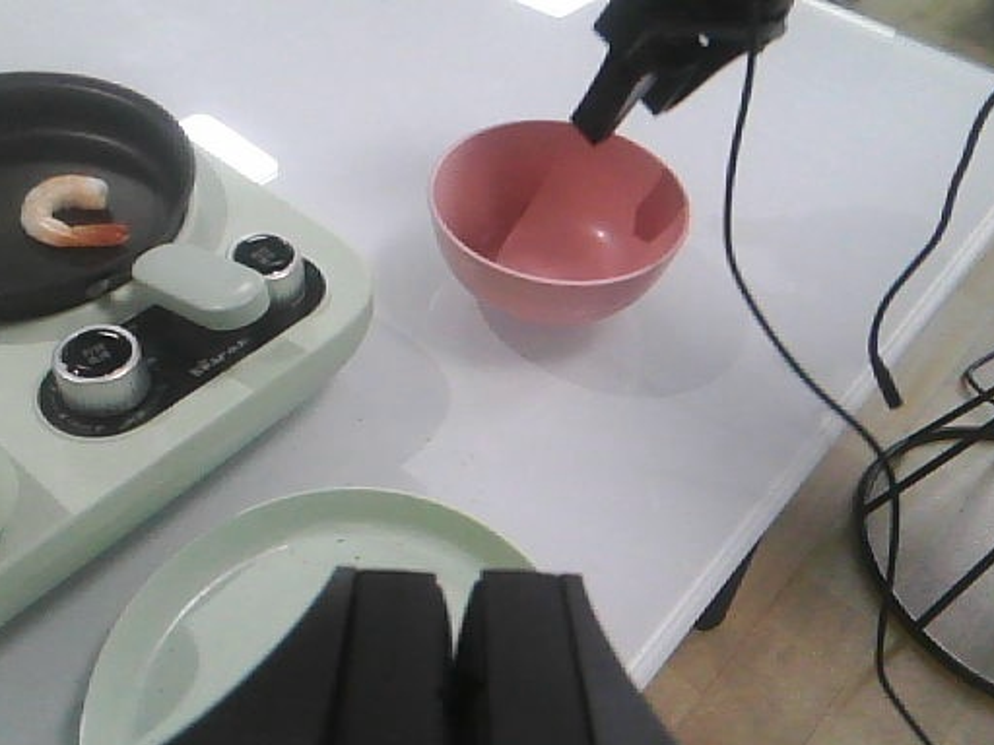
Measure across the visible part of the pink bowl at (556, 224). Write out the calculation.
Actual size ≈ 12.8 cm
Opposite edges: (431, 190), (671, 254)
Apparent size = √((671 - 431)² + (254 - 190)²) = 248 px
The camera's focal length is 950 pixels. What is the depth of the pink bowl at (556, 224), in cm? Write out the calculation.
Distance = focal length × actual size / apparent size = 950 × 12.8 / 248 = 49.0 cm
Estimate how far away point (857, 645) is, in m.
1.312
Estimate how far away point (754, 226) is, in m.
0.580
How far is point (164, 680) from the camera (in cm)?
36.6
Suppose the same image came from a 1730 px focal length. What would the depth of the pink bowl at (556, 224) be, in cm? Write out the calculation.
Distance = focal length × actual size / apparent size = 1730 × 12.8 / 248 = 89.3 cm
